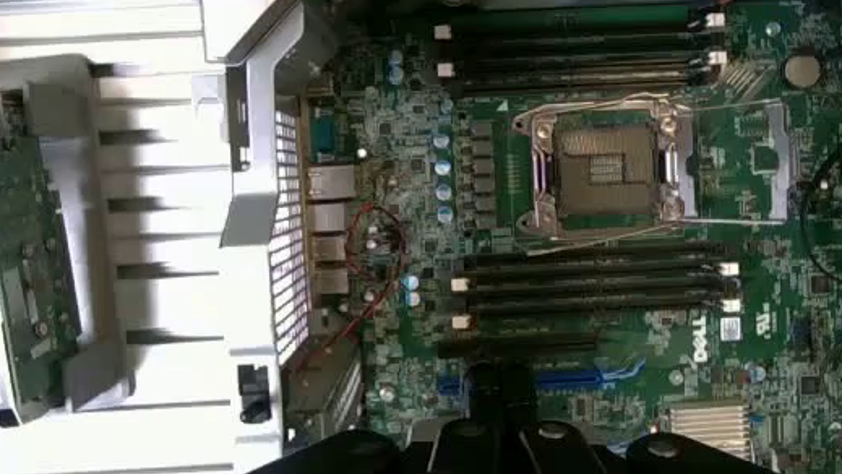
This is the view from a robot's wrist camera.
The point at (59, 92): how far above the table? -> around 21 mm
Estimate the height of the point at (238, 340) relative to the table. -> around 163 mm
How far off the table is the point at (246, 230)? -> around 158 mm
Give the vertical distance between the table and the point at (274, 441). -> around 162 mm
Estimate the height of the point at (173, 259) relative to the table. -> around 0 mm
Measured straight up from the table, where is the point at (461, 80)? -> around 16 mm
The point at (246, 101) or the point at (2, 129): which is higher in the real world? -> the point at (246, 101)
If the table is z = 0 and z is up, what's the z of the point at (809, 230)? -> around 0 mm
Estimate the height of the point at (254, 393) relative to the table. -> around 161 mm
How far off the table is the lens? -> around 368 mm
